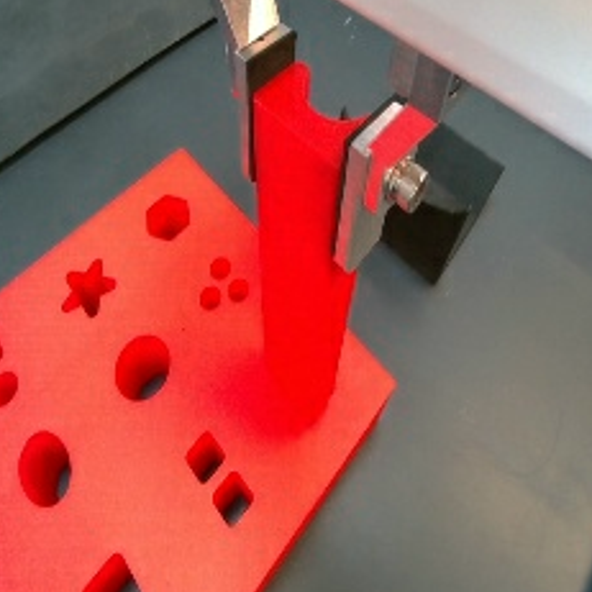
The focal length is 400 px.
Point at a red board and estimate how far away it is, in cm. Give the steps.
Pixel: (196, 488)
Edge pixels: (3, 289), (268, 579)
Apparent size = √((268 − 3)² + (579 − 289)²) = 393 px
True size ≈ 23.3 cm
Distance = focal length × true size / apparent size = 400 × 23.3 / 393 = 23.7 cm
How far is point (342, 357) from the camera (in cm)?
26.8
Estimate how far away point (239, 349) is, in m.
0.268
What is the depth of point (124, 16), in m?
0.446
